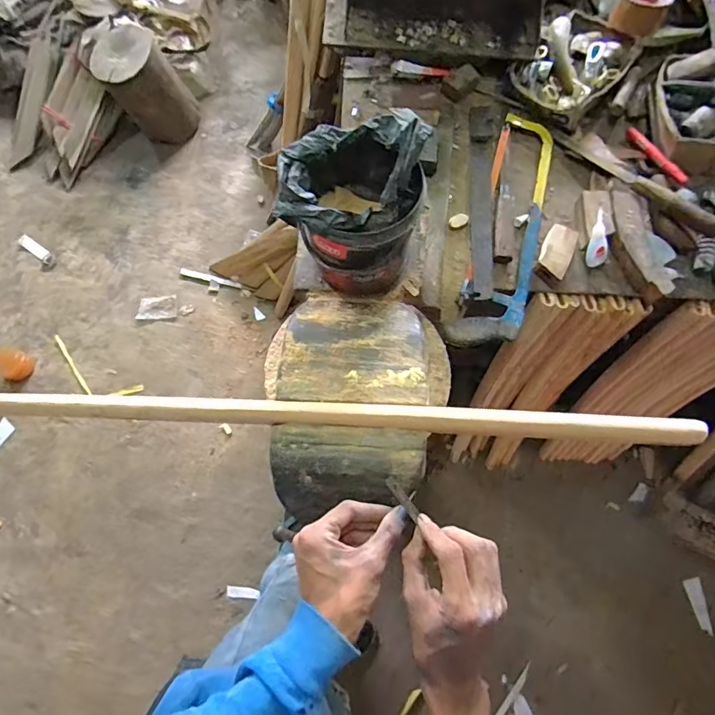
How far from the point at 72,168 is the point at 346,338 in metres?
1.713

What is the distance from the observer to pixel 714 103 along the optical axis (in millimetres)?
757

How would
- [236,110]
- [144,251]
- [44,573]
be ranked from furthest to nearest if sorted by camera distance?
[236,110] > [144,251] > [44,573]

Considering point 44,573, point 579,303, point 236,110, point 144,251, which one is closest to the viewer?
point 579,303

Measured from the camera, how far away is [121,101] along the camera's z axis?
163.3 cm

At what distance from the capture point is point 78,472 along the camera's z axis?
131.8 cm

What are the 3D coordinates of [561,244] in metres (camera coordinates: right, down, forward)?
(0.319, -0.178, 0.706)

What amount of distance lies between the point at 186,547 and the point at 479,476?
2.843 ft

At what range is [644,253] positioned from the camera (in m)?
0.694

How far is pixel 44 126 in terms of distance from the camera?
165.9 cm

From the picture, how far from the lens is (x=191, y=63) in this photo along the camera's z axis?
1.749 metres

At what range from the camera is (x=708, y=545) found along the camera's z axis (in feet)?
4.062

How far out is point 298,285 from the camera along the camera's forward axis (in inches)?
21.05

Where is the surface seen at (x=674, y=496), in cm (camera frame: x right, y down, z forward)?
(90.3, 39.5, 128.7)

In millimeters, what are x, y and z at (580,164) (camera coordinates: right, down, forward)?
(385, -333, 778)

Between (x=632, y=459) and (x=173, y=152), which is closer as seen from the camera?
(x=632, y=459)

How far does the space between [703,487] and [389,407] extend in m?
1.334

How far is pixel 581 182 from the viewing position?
2.543 ft

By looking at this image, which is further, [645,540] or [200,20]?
[200,20]

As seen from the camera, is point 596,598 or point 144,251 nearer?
point 596,598

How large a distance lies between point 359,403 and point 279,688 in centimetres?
22.7

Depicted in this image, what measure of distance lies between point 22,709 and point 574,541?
1573 millimetres

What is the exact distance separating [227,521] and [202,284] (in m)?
0.757
